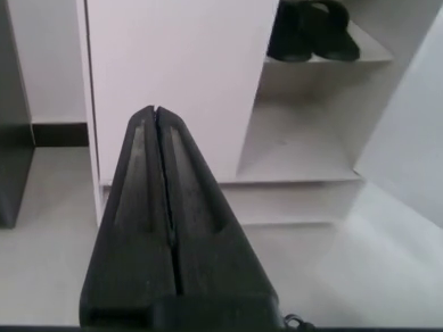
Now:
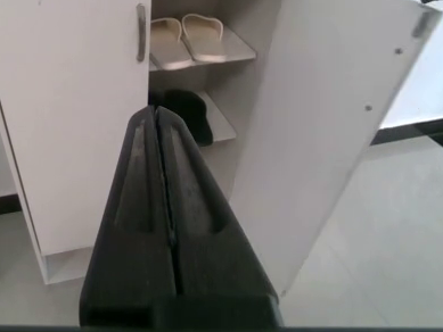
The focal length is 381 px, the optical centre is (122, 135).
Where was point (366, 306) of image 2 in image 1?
out of view
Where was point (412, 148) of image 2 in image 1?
out of view
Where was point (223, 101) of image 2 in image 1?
[373, 11]
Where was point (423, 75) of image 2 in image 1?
out of view
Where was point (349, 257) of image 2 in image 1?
out of view
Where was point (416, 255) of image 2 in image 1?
out of view
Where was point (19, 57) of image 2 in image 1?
out of view
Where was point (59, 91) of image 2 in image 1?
out of view
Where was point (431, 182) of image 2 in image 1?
out of view
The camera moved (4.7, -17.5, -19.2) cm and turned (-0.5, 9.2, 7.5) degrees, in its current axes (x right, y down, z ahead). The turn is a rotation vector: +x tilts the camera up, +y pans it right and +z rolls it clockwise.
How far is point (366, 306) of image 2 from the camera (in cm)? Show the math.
Match in image 1: out of view, so can't triangulate
Depth by eye: about 88.2 cm
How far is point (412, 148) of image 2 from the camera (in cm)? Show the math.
Match in image 1: out of view, so can't triangulate
Depth by eye: about 124.5 cm
